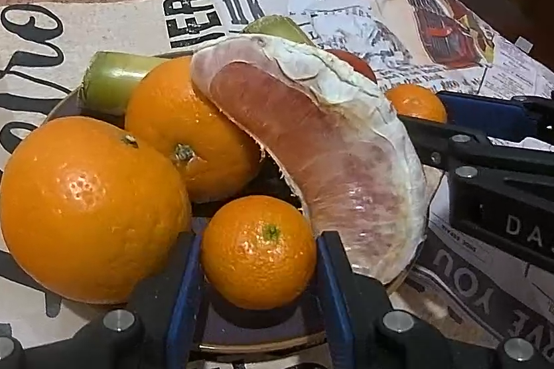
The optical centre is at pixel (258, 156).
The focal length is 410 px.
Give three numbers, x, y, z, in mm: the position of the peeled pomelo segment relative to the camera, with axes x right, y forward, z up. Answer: (22, 134, 4)
